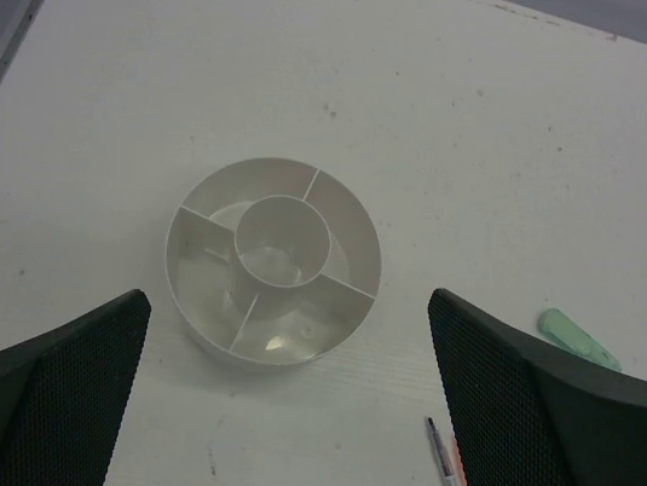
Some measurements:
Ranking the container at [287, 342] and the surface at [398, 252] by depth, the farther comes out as the surface at [398, 252].
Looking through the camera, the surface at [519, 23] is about 593 mm away.
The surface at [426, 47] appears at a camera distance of 543 mm.
